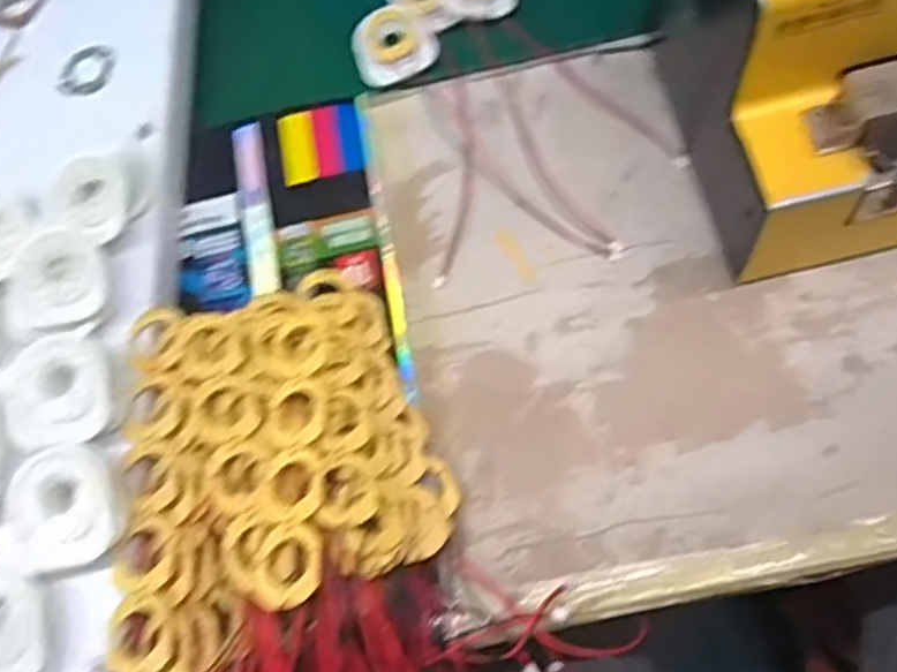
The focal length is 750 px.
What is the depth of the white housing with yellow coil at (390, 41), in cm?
50.4
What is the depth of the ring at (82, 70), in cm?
49.0
